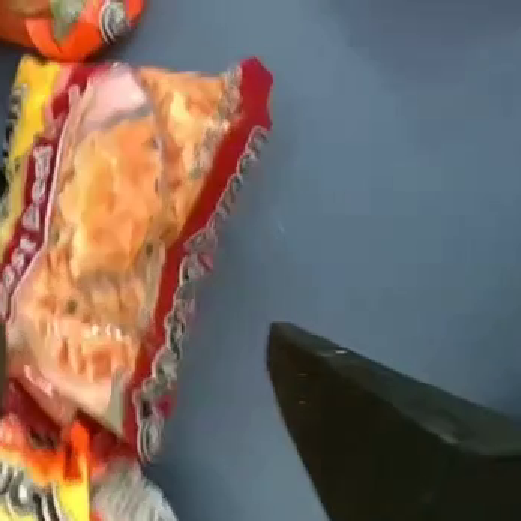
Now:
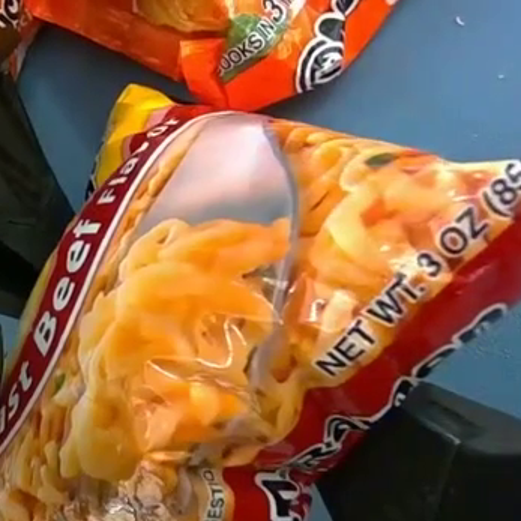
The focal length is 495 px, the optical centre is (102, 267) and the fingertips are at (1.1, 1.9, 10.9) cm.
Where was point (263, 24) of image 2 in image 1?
[72, 0]
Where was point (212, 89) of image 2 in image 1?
[53, 48]
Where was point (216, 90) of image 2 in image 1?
[56, 48]
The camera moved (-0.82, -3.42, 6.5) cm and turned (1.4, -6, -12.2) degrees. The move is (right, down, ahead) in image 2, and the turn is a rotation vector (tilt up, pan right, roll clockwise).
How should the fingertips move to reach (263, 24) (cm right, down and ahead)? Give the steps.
Same point in image 1: (72, 0)
Lens distortion: small
Without the rotation = (72, 0) rotated by (-1.4, 6, 12.2) degrees = (179, 19)
Disparity in x = 179 - 263 = -84 px
Pixels from centre = 179 - 102 = 77 px
Depth = (focal length * move right - pixels from centre * move ahead) / disparity = (495 * (-0.82) - 77 * 6.5) / (-84) = (-405.9 - 500.5) / (-84) = -906.4 / (-84) = 10.8 cm
Right of the camera = (x - centre x) * depth / focal length = (263 - 102) * 10.8 / 495 = 3.5 cm
Down from the camera = (y - centre y) * depth / focal length = (24 - 267) * 10.8 / 495 = -5.3 cm
Offset = (right, down, depth) - fingertips = (3.5, -5.3, 10.8) - (1.1, 1.9, 10.9) = (2.4, -7.2, -0.1) cm
Between the fingers? no
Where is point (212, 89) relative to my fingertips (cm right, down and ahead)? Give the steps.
Same point in image 1: (53, 48)
Lens distortion: small
Without the rotation = (53, 48) rotated by (-1.4, 6, 12.2) degrees = (150, 62)
Disparity in x = 150 - 212 = -62 px
Pixels from centre = 150 - 102 = 48 px
Depth = (focal length * move right - pixels from centre * move ahead) / disparity = (495 * (-0.82) - 48 * 6.5) / (-62) = (-405.9 - 312) / (-62) = -717.9 / (-62) = 11.6 cm
Right of the camera = (x - centre x) * depth / focal length = (212 - 102) * 11.6 / 495 = 2.6 cm
Down from the camera = (y - centre y) * depth / focal length = (89 - 267) * 11.6 / 495 = -4.2 cm
Offset = (right, down, depth) - fingertips = (2.6, -4.2, 11.6) - (1.1, 1.9, 10.9) = (1.5, -6.1, 0.7) cm
Between the fingers? no
